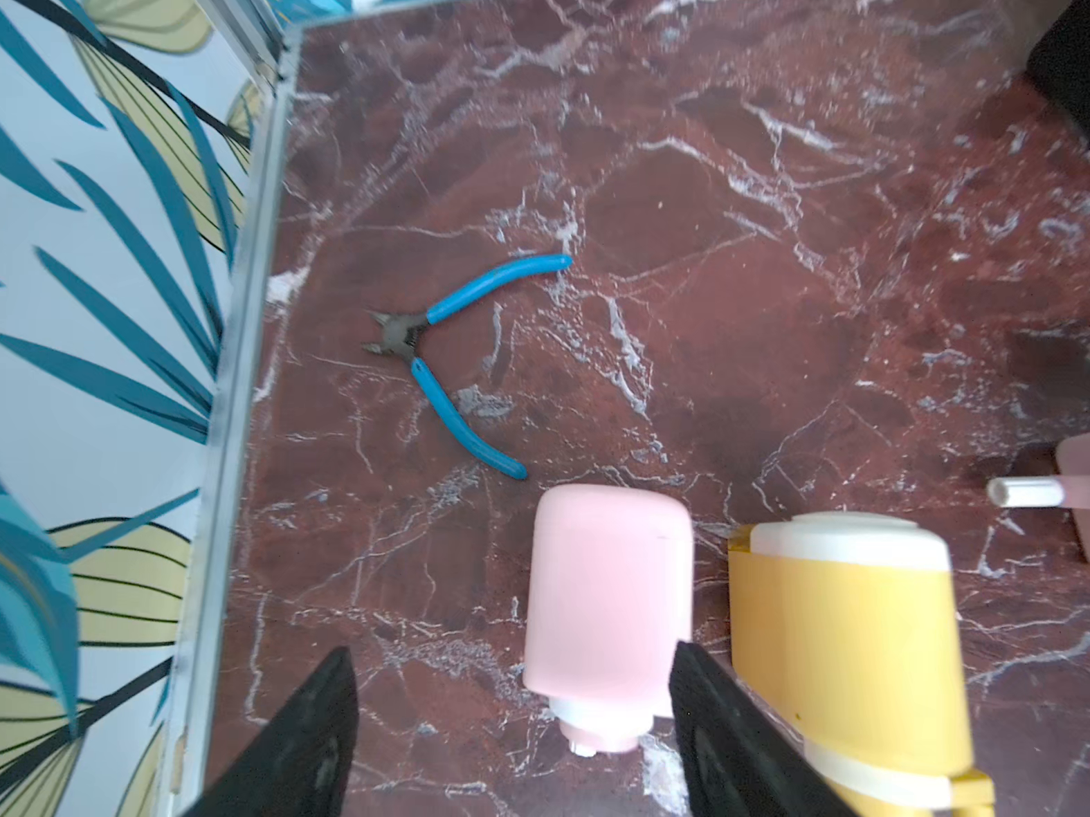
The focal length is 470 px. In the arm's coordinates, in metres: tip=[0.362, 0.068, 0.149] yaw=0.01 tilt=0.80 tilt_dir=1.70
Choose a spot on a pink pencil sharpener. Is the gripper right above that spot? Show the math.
Pink pencil sharpener: at (606, 598)
Going straight down, the gripper lands at: (537, 625)
Gap right in the image ≈ 0.022 m
Gap up in the image ≈ 0.008 m
Image right, in the arm's axes = (cos(yaw), sin(yaw)) = (cos(0.01), sin(0.01)) = (1.000, 0.010)
Image up, in the arm's axes = (-sin(yaw), cos(yaw)) = (-0.010, 1.000)
Move = gap right · image right + gap up · image up = 0.022 · (1.000, 0.010) + 0.008 · (-0.010, 1.000) = (0.022, 0.008) m
Goal = tip + move = (0.362, 0.068) + (0.022, 0.008) = (0.384, 0.076) m
Distance to move = √(0.022² + 0.008²) = 0.023 m
Lined up (within 0.02 m)? 0.023 ≥ 0.02, so no
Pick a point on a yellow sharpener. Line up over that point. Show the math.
Yellow sharpener: at (843, 634)
Going straight down, the gripper lands at: (537, 625)
Gap right in the image ≈ 0.090 m
Gap up in the image ≈ -0.002 m
Image right, in the arm's axes = (cos(yaw), sin(yaw)) = (cos(0.01), sin(0.01)) = (1.000, 0.010)
Image up, in the arm's axes = (-sin(yaw), cos(yaw)) = (-0.010, 1.000)
Move = gap right · image right + gap up · image up = 0.090 · (1.000, 0.010) + (-0.002) · (-0.010, 1.000) = (0.090, -0.001) m
Goal = tip + move = (0.362, 0.068) + (0.090, -0.001) = (0.452, 0.067) m
Distance to move = √(0.090² + (-0.001)²) = 0.090 m
Lined up to begin with (within 0.02 m)? 0.090 ≥ 0.02, so no
